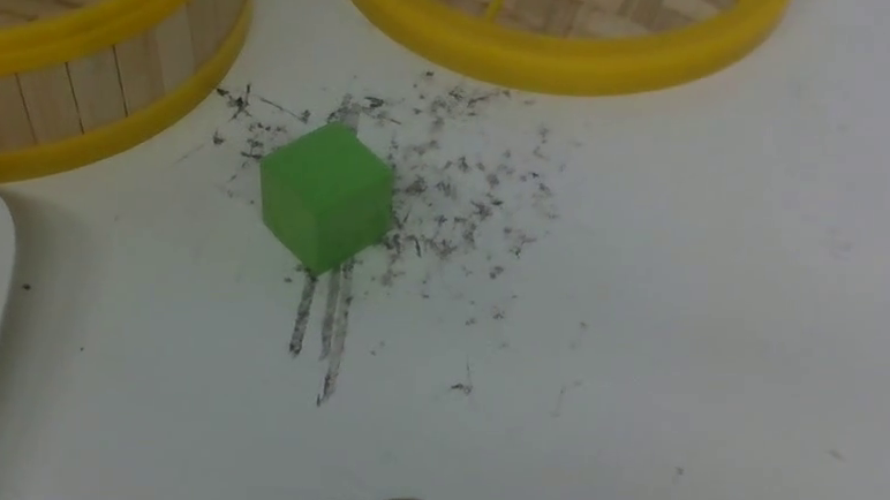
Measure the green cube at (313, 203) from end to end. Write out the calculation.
True size ≈ 4.9 cm
Edges: (270, 230), (383, 162)
Size in pixels = √((383 - 270)² + (230 - 162)²) = 132 px
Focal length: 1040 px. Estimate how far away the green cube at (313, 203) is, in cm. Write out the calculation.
Depth = focal length × true size / size in pixels = 1040 × 4.9 / 132 = 38.6 cm
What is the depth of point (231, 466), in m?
0.331
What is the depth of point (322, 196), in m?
0.356
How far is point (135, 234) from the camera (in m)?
0.389
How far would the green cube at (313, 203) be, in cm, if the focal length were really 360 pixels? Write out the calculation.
Depth = focal length × true size / size in pixels = 360 × 4.9 / 132 = 13.4 cm
